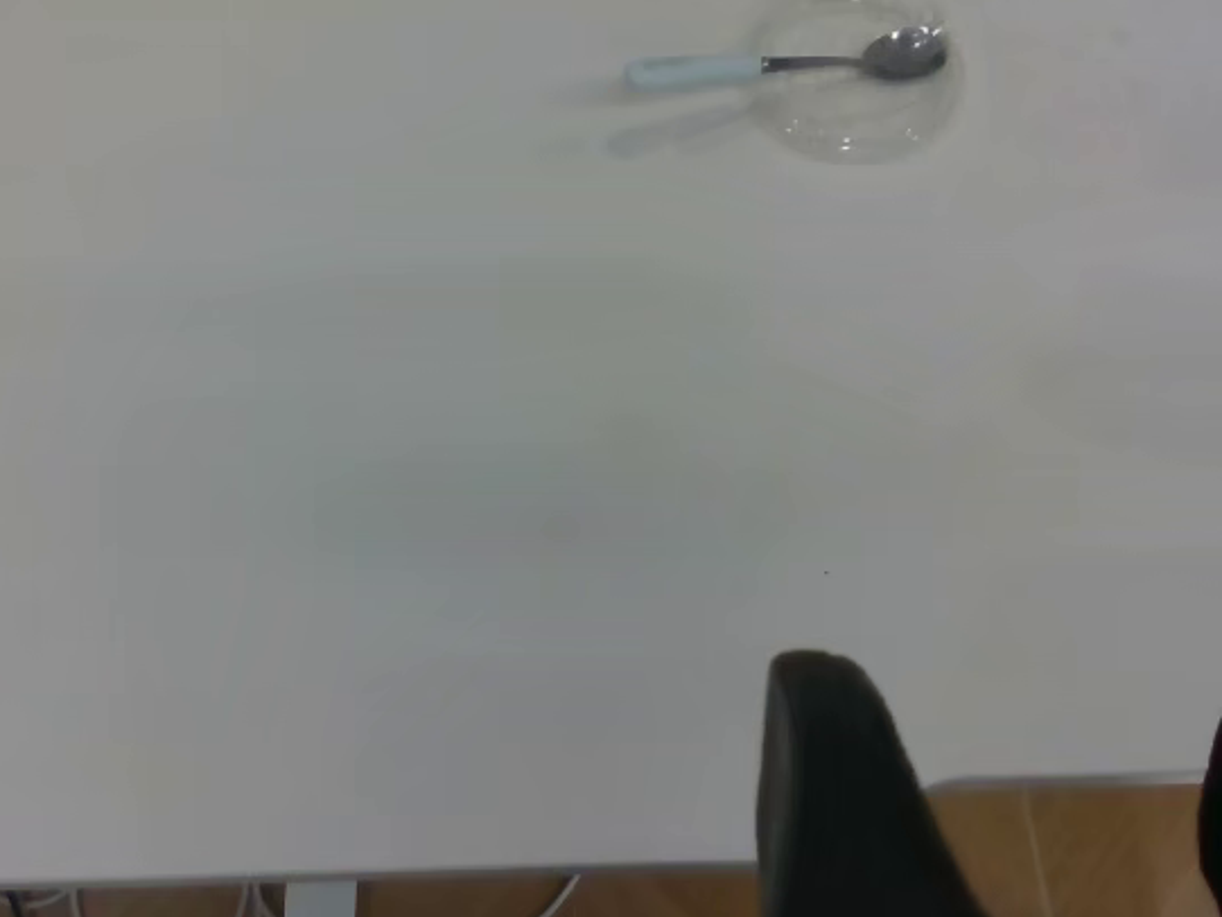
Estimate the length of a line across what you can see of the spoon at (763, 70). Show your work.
True size ≈ 13.1 cm
Endpoints: (630, 87), (944, 48)
Size in pixels = √((944 − 630)² + (87 − 48)²) = 316 px
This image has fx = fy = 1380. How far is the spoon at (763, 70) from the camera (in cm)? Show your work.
Depth = focal length × true size ÷ size in pixels = 1380 × 13.1 ÷ 316 = 57.2 cm
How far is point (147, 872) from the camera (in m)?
0.447
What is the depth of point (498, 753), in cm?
45.9
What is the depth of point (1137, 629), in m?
0.471
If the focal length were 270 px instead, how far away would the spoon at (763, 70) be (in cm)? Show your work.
Depth = focal length × true size ÷ size in pixels = 270 × 13.1 ÷ 316 = 11.2 cm
